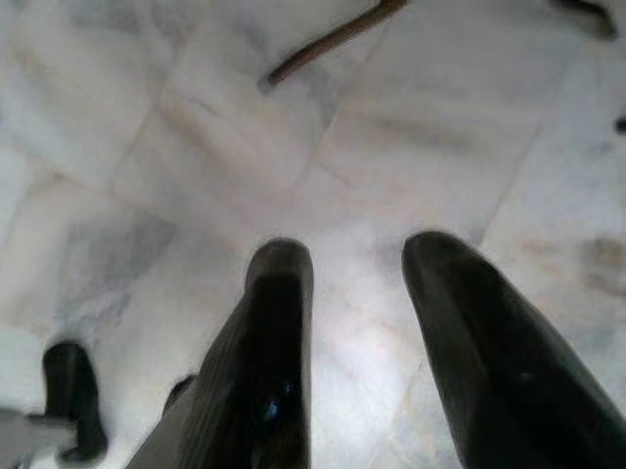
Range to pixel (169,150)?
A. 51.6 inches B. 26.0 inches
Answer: B
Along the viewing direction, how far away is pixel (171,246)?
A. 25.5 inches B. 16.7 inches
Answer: A
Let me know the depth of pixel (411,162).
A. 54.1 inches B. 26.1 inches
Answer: B
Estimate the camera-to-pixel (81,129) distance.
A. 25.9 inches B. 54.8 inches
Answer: A
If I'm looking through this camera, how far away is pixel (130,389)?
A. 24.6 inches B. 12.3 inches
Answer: A
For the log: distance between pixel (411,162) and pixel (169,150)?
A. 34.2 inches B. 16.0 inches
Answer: B
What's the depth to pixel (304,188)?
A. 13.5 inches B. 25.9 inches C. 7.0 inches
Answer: B
